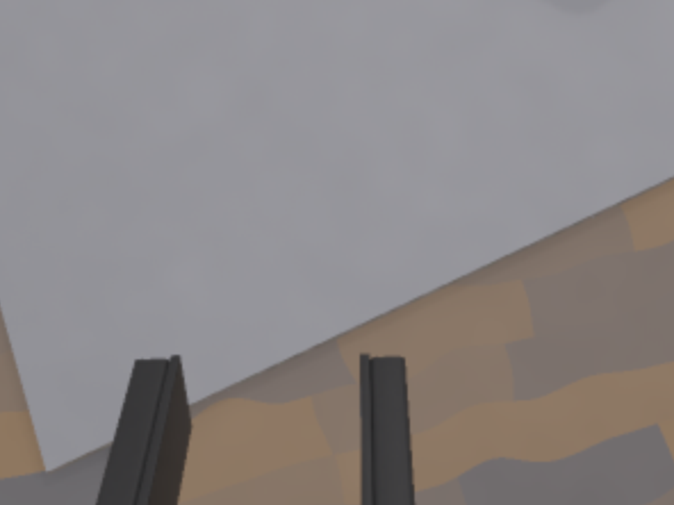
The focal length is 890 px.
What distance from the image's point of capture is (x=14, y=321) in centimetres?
28.3

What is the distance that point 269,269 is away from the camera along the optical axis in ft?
0.930

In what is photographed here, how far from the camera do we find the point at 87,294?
0.935 feet

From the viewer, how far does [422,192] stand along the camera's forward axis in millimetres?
291

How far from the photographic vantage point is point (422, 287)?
0.276m
